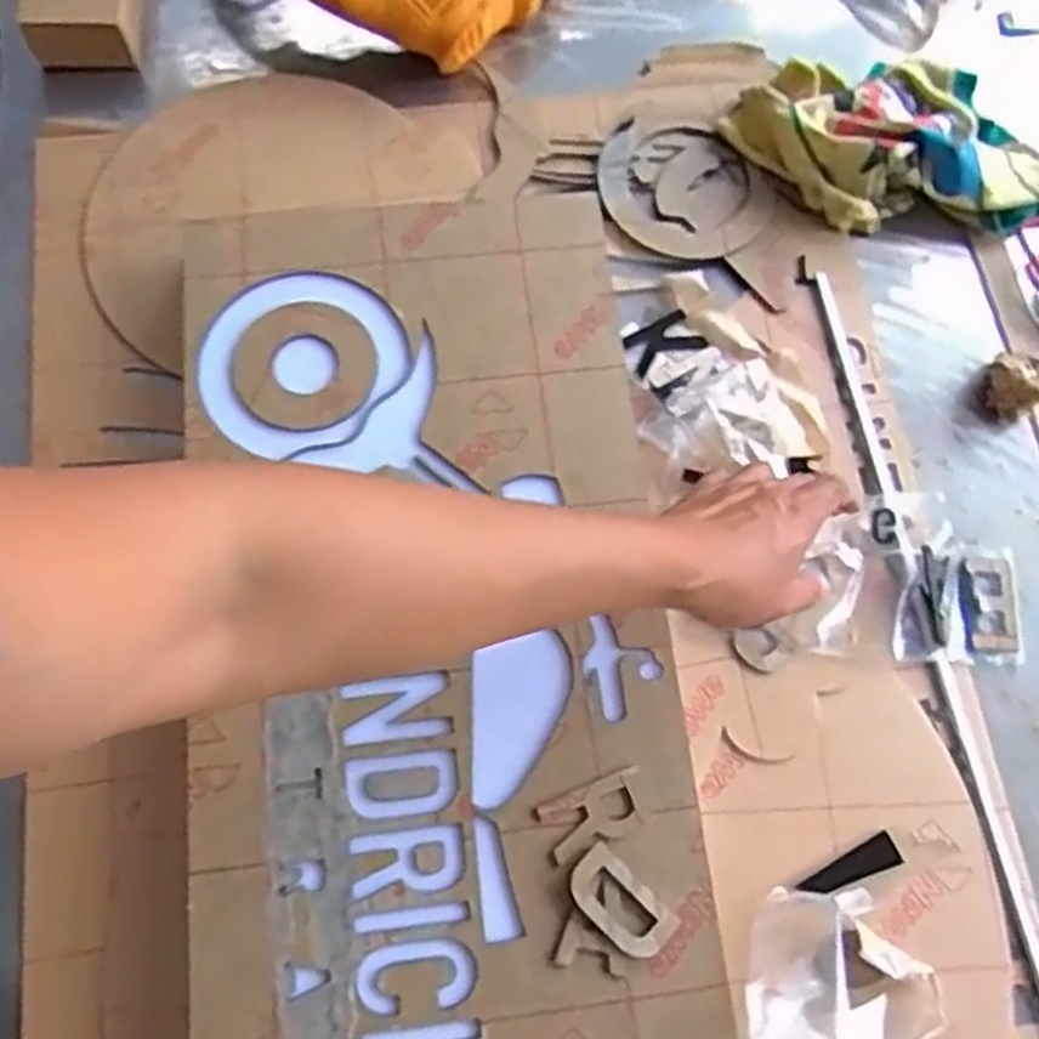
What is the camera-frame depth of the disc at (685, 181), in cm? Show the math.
Edge pixels: (597, 188), (771, 188)
True size across the line of sight ≈ 13.9 cm
Size in the image = 771 - 597 = 174 px
Focal length ≈ 930 px
Distance from the camera = focal length × true size / size in the image = 930 × 13.9 / 174 = 74.3 cm
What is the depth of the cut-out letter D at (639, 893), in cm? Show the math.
Edge pixels: (578, 861), (662, 947)
True size across the line of sight ≈ 6.9 cm
Size in the image = √((662 - 578)² + (947 - 861)²) = 120 px
Distance from the camera = focal length × true size / size in the image = 930 × 6.9 / 120 = 53.5 cm
